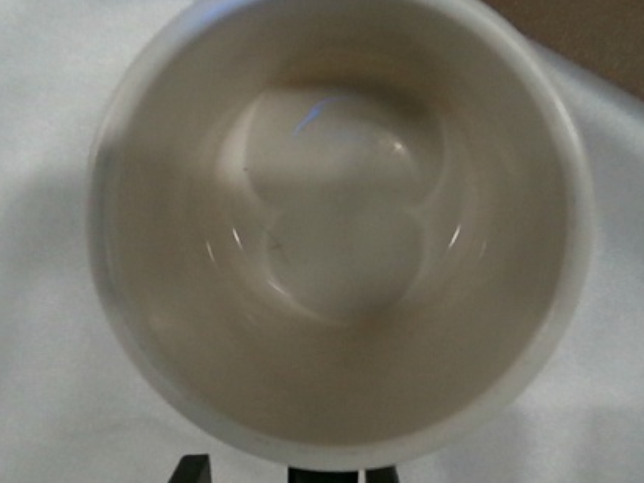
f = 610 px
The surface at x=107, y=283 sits 0.156 meters from the camera.
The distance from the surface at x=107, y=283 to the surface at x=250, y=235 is 0.054 meters.
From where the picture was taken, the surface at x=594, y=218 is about 0.191 meters away.
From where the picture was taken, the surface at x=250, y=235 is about 0.197 meters away.
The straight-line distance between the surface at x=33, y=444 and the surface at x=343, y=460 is 0.138 meters.
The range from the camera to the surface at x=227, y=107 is 0.186 meters.
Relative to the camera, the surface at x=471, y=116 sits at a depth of 0.186 meters.
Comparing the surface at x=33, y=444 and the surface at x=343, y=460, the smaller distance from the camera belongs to the surface at x=343, y=460.
